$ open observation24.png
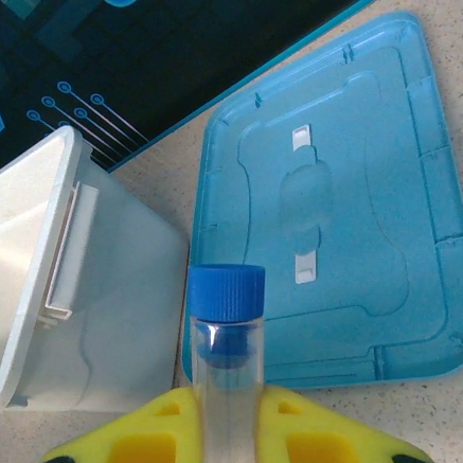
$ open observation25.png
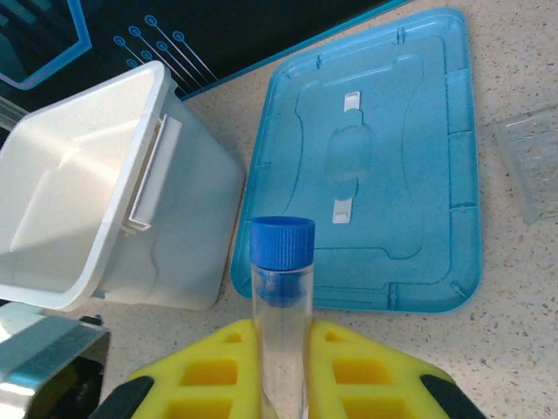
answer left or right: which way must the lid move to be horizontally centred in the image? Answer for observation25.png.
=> left
